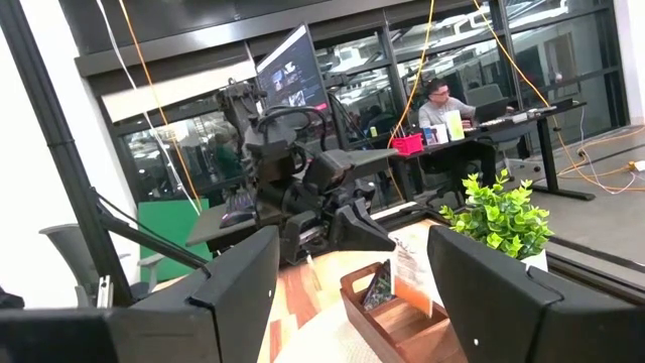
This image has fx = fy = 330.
Between point <93, 150> and point <383, 89>, the more distant from the lens is point <383, 89>.
The estimated depth of point <276, 55> from the camera is 1.39 m.
In camera coordinates, point <289, 309> has a depth of 0.56 m.
Between point <471, 198> and point <237, 186>, the one lying at greater depth is point <237, 186>.
Relative to the camera, point <180, 83> sits at a depth of 3.27 m.
